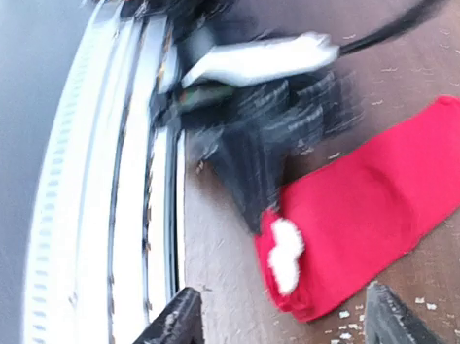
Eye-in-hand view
the red sock camera range: 22.2 centimetres.
the red sock sideways correction: Right by 5.7 centimetres.
